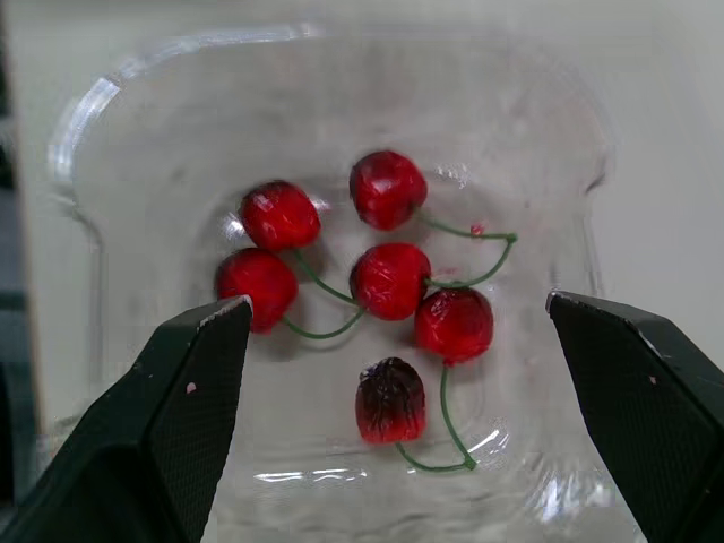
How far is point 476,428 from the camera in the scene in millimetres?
174

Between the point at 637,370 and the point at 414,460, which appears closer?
the point at 637,370

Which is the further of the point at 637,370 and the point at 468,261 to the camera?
the point at 468,261

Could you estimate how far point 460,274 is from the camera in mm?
188

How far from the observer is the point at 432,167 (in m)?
0.197

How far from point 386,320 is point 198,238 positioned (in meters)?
0.088

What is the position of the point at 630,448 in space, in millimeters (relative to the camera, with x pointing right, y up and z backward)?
(44, -29, -72)

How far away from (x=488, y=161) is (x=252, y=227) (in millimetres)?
106

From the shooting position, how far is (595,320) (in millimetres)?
84

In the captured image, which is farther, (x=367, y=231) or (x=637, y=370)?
(x=367, y=231)

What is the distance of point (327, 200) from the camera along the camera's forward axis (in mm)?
194

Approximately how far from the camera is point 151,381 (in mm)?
63

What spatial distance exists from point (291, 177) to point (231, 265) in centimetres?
4.9

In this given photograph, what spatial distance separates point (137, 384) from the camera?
62 mm

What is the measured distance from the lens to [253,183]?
194 millimetres

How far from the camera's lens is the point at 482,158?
0.648ft

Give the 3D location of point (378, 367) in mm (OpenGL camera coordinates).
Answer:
(5, -37, -171)

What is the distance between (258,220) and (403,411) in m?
0.092

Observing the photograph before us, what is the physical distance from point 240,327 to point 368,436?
0.088 meters

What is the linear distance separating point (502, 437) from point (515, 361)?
0.098ft

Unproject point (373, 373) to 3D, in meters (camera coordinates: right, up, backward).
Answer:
(0.004, -0.039, -0.168)
